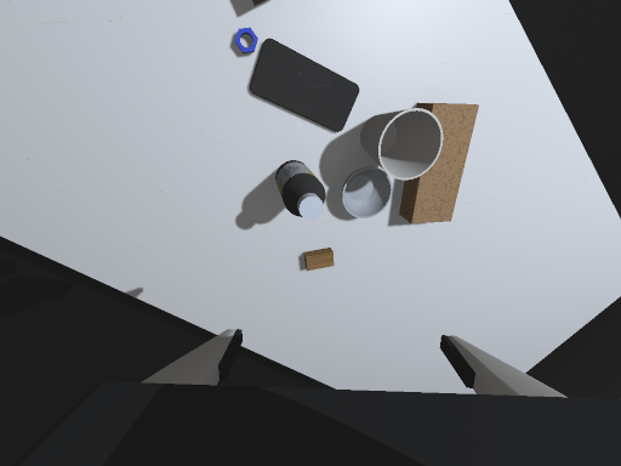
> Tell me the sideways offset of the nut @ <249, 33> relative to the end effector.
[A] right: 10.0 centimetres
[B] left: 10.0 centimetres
[B] left: 10.0 centimetres
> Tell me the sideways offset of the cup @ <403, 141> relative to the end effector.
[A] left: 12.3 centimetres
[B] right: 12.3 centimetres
[B] right: 12.3 centimetres
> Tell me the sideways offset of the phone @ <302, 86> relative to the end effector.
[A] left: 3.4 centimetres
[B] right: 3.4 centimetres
[A] left: 3.4 centimetres
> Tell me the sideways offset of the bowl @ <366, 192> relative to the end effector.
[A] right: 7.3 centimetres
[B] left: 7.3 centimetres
[A] right: 7.3 centimetres
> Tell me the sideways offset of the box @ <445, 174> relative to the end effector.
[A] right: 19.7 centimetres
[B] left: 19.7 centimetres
[A] right: 19.7 centimetres
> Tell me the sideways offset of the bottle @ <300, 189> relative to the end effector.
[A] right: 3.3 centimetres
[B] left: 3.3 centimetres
[B] left: 3.3 centimetres
